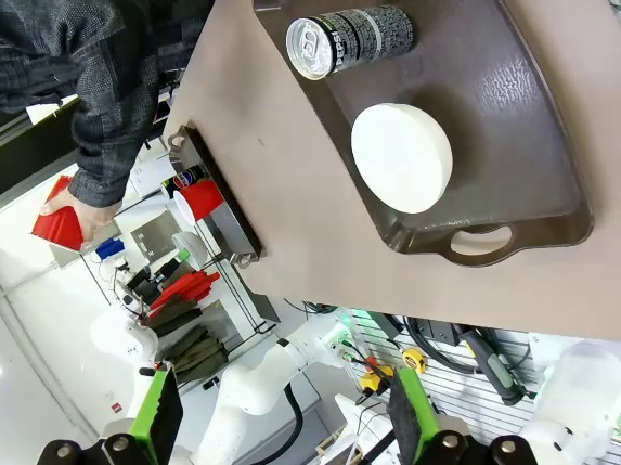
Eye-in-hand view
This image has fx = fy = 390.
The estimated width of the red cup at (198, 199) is 3.3 inches.
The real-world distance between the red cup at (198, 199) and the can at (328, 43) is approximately 28.8 inches.
